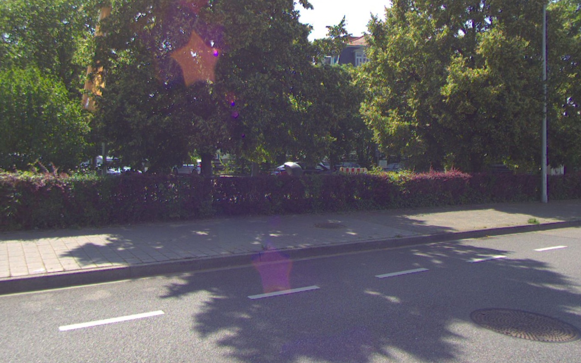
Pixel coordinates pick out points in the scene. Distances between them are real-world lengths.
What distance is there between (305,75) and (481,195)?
311 inches

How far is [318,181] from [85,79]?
6448 mm

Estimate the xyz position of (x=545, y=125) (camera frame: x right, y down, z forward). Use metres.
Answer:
(10.57, -2.29, 19.51)

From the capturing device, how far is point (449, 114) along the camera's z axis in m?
18.7

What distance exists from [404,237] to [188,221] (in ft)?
14.1

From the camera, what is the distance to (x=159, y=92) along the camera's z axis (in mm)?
10300

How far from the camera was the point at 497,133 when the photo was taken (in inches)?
631

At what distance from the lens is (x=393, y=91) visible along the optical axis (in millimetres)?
19637

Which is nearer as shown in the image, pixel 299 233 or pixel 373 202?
pixel 299 233

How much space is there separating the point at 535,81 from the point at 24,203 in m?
17.5

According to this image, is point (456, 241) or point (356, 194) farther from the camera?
point (356, 194)

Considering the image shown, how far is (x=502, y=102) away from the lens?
1558 centimetres

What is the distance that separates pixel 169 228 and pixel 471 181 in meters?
11.0

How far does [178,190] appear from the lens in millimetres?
9315

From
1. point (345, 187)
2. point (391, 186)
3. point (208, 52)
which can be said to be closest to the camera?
point (208, 52)

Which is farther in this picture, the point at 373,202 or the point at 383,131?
the point at 383,131

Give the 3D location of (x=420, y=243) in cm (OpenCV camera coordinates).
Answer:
(241, 110, 866)

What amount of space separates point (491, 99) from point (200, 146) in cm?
1069

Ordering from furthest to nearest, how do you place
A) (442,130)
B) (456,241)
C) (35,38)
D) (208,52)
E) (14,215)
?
(442,130) > (35,38) > (208,52) > (456,241) > (14,215)

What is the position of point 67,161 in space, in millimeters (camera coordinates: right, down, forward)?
(-4976, -416, 9496)

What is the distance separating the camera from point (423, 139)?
1883cm

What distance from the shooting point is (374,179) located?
12.7 metres

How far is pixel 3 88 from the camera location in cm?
899
